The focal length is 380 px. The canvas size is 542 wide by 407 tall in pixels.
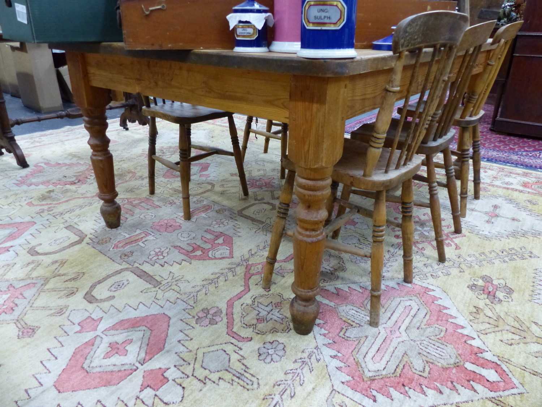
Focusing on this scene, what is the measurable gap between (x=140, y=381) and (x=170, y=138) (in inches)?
105

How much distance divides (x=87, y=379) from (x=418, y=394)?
3.16 feet

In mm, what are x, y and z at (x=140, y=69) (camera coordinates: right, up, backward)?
(-476, 489, -1383)

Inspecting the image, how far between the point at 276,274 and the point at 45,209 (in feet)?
4.71

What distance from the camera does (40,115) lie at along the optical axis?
422 centimetres

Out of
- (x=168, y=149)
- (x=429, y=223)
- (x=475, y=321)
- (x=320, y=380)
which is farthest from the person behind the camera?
(x=168, y=149)

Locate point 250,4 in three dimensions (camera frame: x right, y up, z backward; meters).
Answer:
(-0.06, 0.59, -1.12)

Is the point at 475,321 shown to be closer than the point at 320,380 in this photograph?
No

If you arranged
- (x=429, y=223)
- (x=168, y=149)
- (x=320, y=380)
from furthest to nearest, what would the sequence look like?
1. (x=168, y=149)
2. (x=429, y=223)
3. (x=320, y=380)

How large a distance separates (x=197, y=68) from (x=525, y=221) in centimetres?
188

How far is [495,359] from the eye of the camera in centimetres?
119

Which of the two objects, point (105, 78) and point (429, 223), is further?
point (429, 223)

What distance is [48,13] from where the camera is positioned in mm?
1237

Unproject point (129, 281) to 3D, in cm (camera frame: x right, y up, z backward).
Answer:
(-58, -32, -155)

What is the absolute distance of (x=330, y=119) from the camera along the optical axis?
976 millimetres

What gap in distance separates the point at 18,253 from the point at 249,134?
61.8 inches

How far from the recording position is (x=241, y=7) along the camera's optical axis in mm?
1119

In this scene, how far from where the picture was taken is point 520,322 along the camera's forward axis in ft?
4.41

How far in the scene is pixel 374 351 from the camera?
4.02 feet

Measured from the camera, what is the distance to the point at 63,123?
3.98 meters

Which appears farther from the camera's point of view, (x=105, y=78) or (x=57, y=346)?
(x=105, y=78)

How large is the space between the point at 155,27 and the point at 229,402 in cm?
105

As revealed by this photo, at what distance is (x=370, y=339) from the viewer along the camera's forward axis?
127 cm
